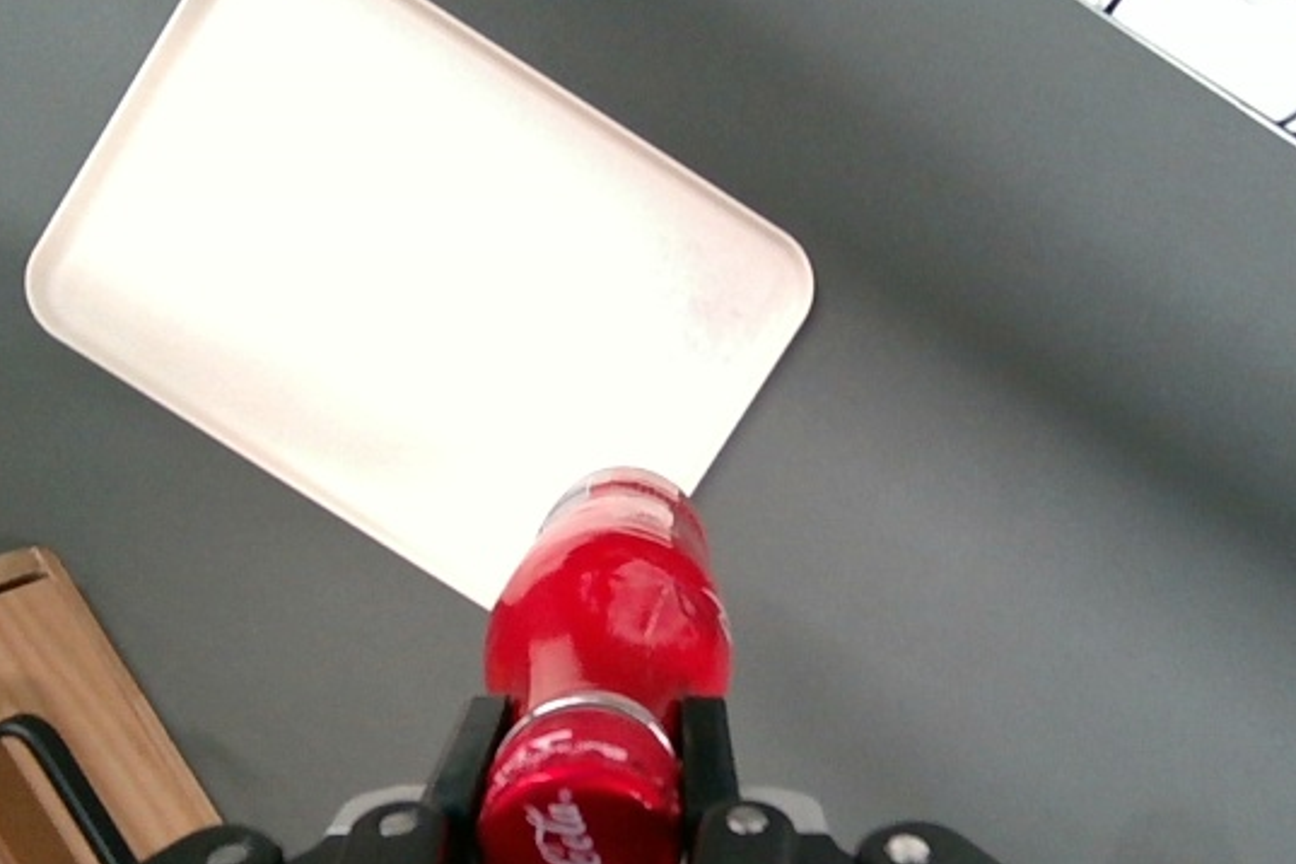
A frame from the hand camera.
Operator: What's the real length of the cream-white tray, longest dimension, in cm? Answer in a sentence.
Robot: The longest visible dimension of the cream-white tray is 38.5 cm.
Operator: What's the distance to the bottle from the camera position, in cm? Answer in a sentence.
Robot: The bottle lies at roughly 15.5 cm from the camera.
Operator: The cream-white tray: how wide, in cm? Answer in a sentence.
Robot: The physical width of the cream-white tray comes out to 26.9 cm.
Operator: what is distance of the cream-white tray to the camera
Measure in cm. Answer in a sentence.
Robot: The estimated depth of the cream-white tray from the camera is 52.0 cm.
